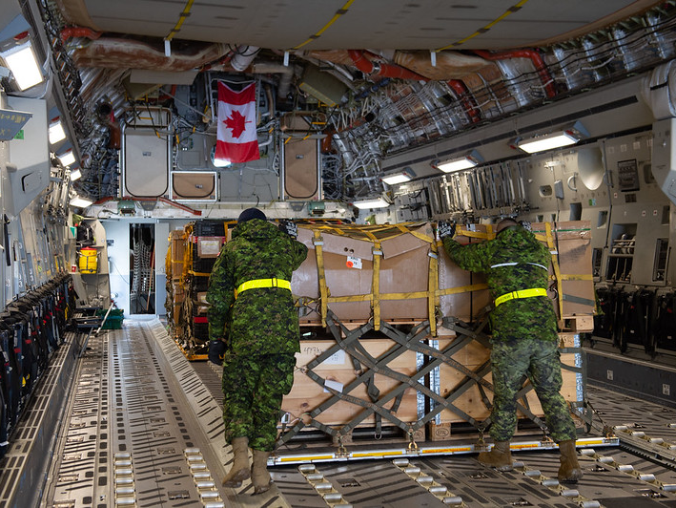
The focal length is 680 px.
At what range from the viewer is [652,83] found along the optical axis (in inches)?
302

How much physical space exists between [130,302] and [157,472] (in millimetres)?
14333

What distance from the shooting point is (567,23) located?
25.5 ft

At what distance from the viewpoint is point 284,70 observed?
42.3 ft

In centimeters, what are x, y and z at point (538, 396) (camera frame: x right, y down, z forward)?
(162, 116, 549)

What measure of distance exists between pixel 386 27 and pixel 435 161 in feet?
16.1

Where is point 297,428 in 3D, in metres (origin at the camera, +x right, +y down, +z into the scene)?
(-0.34, 1.43, 5.59)

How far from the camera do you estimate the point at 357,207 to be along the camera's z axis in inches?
655

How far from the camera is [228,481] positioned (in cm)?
480

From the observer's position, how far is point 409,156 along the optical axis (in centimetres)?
1368

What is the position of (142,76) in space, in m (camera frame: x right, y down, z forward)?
(-3.26, -2.95, 11.30)

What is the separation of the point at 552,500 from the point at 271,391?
6.94 feet

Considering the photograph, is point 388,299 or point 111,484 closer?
point 111,484

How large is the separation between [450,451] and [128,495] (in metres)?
2.64

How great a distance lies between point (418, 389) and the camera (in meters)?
5.84

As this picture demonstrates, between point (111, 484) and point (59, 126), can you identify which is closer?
point (111, 484)

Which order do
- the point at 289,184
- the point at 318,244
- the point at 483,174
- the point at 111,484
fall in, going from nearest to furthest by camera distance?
the point at 111,484 < the point at 318,244 < the point at 483,174 < the point at 289,184

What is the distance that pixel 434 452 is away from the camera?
5729 millimetres

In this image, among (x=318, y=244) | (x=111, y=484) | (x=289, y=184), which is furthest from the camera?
(x=289, y=184)

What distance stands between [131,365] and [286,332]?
255 inches

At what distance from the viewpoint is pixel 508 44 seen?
887 centimetres

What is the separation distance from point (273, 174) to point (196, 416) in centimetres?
992
